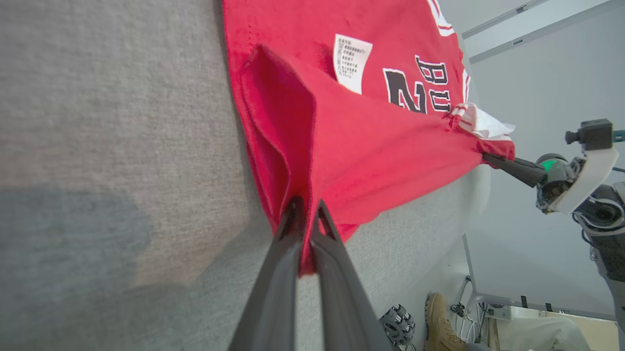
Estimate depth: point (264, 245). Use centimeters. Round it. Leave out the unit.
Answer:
12
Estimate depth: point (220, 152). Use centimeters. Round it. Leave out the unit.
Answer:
10
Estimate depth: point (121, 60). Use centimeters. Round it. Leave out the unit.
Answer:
8
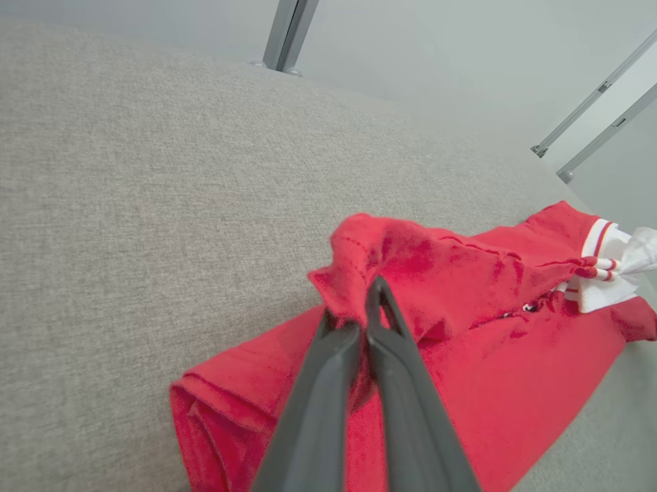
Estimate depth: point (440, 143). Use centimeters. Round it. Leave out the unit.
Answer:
35
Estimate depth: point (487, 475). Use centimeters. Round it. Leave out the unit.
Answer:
15
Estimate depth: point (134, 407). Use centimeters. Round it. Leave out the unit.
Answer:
12
